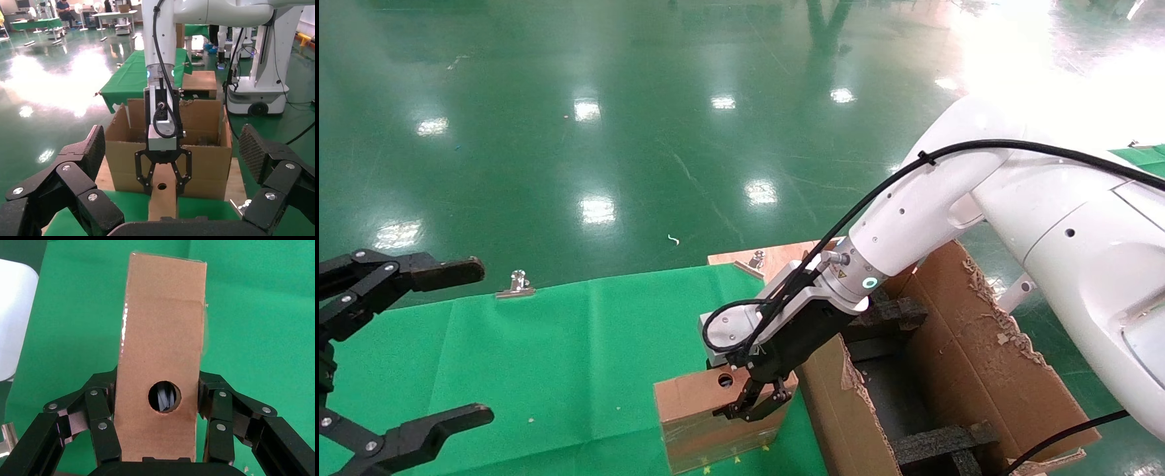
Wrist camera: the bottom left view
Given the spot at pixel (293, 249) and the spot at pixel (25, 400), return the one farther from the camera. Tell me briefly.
The spot at pixel (293, 249) sits farther back.
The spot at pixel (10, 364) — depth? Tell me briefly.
26.7in.
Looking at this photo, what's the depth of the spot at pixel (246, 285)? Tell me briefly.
Roughly 16.1in.
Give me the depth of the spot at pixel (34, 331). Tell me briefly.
The spot at pixel (34, 331) sits about 15.0in away.
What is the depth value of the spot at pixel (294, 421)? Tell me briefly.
The camera is 15.1in from the spot at pixel (294, 421).
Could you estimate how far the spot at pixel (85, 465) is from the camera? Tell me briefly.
13.7in from the camera.
